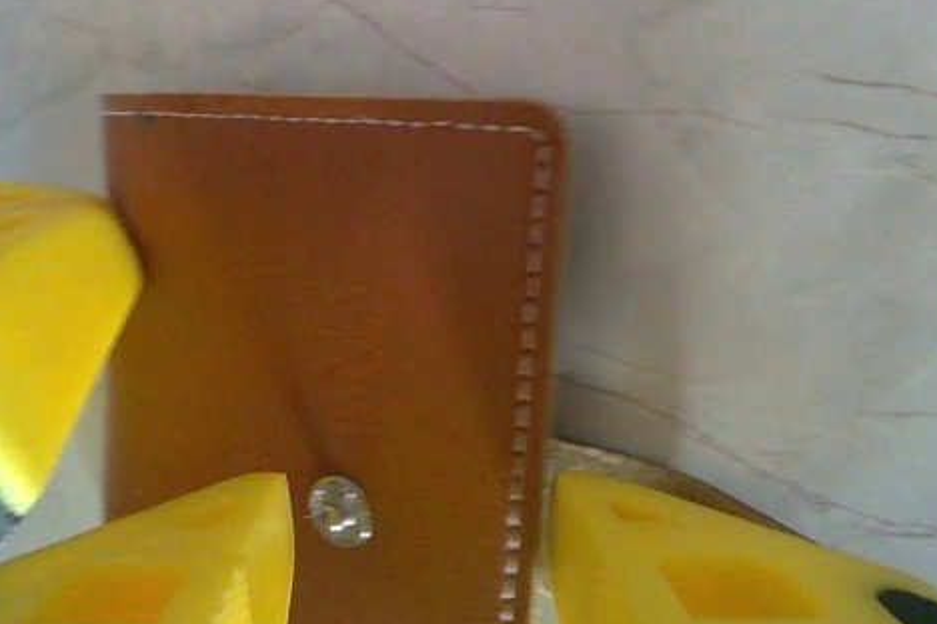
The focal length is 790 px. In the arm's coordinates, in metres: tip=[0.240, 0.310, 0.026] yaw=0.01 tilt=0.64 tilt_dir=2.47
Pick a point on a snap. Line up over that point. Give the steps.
Snap: pixel (341, 511)
Spot straight below the gripper: (437, 497)
Error right in the picture ≈ -0.014 m
Error up in the picture ≈ -0.005 m
Picture right, in the arm's axes = (cos(yaw), sin(yaw)) = (cos(0.01), sin(0.01)) = (1.000, 0.010)
Picture up, in the arm's axes = (-sin(yaw), cos(yaw)) = (-0.010, 1.000)
Move = error right · picture right + error up · picture up = -0.014 · (1.000, 0.010) + (-0.005) · (-0.010, 1.000) = (-0.014, -0.005) m
Goal = tip + move = (0.240, 0.310) + (-0.014, -0.005) = (0.226, 0.305) m
Length of the move = √((-0.014)² + (-0.005)²) = 0.015 m
Lined up to begin with (within 0.02 m)? 0.015 < 0.02, so yes
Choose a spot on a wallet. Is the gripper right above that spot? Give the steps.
Wallet: pixel (335, 295)
Spot straight below the gripper: (437, 497)
Error right in the picture ≈ -0.013 m
Error up in the picture ≈ 0.025 m
Picture right, in the arm's axes = (cos(yaw), sin(yaw)) = (cos(0.01), sin(0.01)) = (1.000, 0.010)
Picture up, in the arm's axes = (-sin(yaw), cos(yaw)) = (-0.010, 1.000)
Move = error right · picture right + error up · picture up = -0.013 · (1.000, 0.010) + 0.025 · (-0.010, 1.000) = (-0.013, 0.025) m
Goal = tip + move = (0.240, 0.310) + (-0.013, 0.025) = (0.227, 0.335) m
Length of the move = √((-0.013)² + 0.025²) = 0.028 m
Lined up (within 0.02 m)? 0.028 ≥ 0.02, so no
